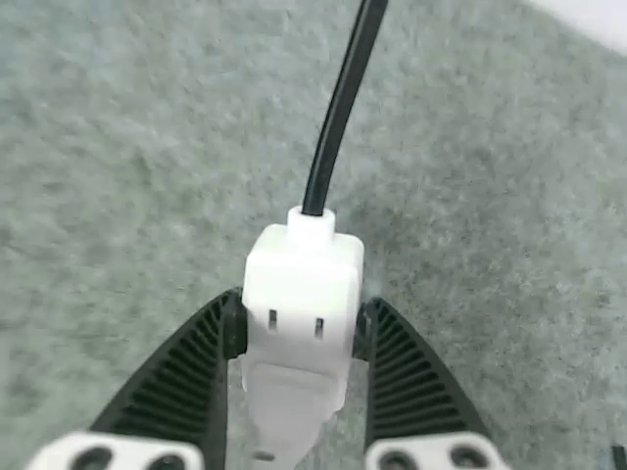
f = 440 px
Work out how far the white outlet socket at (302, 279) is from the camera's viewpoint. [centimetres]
11.8 centimetres
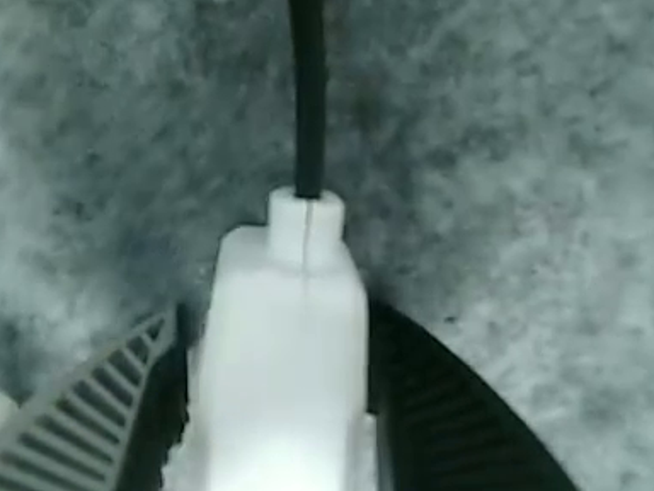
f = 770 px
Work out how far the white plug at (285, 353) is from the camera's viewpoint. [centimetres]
10.5 centimetres
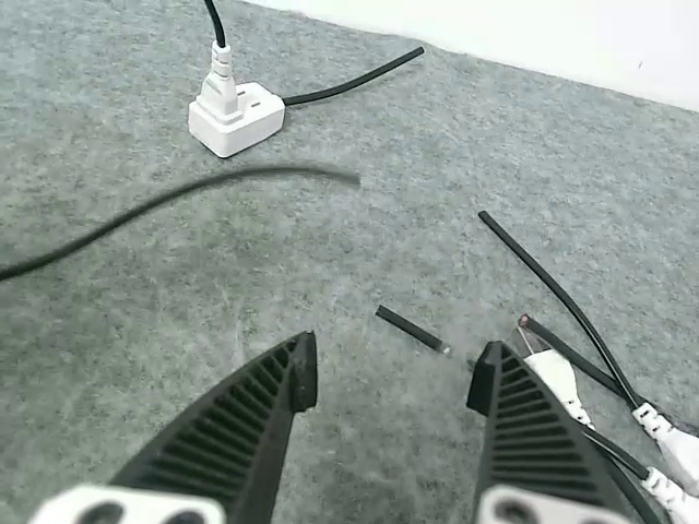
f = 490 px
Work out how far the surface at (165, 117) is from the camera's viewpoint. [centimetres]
26.7 centimetres
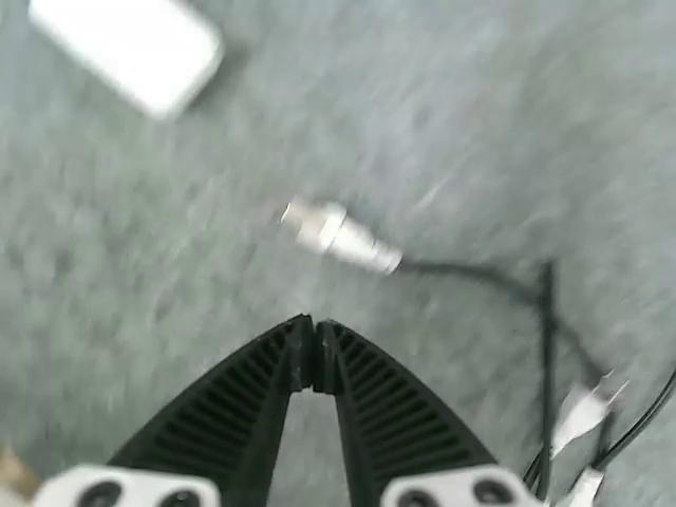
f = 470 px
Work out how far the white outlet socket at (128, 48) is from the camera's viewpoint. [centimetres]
14.2 centimetres
